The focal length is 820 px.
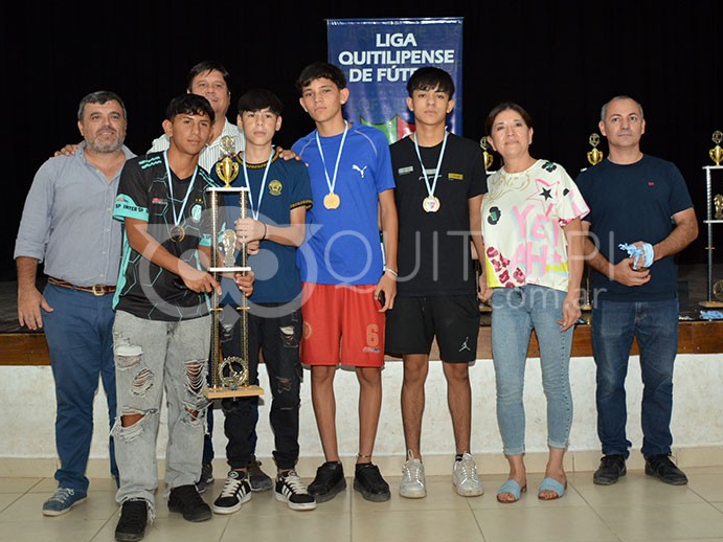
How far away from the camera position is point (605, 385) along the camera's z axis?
320cm

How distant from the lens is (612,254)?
3.17 m

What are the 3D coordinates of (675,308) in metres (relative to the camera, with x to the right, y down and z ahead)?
(1.21, 0.14, 3.15)

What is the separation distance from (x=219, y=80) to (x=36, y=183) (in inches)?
33.7

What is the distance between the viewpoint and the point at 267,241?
2.91 metres

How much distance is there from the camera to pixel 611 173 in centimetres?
319

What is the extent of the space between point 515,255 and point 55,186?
1.68 m

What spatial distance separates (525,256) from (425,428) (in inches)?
35.1

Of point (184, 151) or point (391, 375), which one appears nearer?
point (184, 151)

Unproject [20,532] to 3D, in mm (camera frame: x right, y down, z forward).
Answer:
(-1147, 878, 2791)

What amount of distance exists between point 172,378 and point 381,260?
0.84m

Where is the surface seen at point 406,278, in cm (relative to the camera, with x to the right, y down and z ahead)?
(16, 3, 297)

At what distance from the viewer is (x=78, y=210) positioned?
2.98m

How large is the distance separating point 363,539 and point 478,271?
1.19m

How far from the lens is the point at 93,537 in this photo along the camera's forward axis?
107 inches

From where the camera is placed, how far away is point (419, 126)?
9.95 feet

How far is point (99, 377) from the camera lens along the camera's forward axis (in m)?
3.31

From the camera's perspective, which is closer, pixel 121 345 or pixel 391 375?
pixel 121 345

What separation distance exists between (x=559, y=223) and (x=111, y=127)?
167 cm

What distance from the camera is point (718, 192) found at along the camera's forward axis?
799cm
